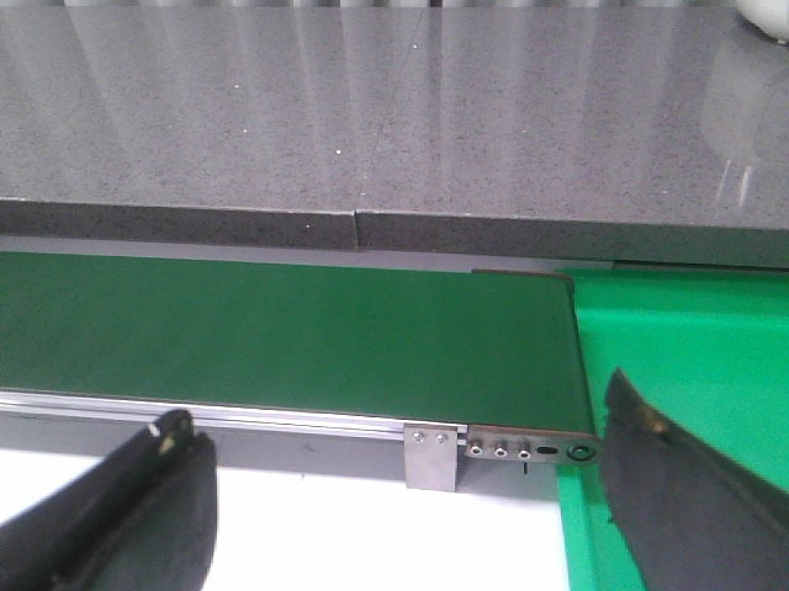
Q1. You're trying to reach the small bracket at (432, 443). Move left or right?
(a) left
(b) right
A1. b

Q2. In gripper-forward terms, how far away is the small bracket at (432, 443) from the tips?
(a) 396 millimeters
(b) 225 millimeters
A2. b

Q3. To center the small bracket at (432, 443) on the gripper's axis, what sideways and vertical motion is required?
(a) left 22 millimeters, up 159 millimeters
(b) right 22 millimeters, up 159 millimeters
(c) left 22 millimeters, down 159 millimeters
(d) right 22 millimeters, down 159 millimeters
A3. d

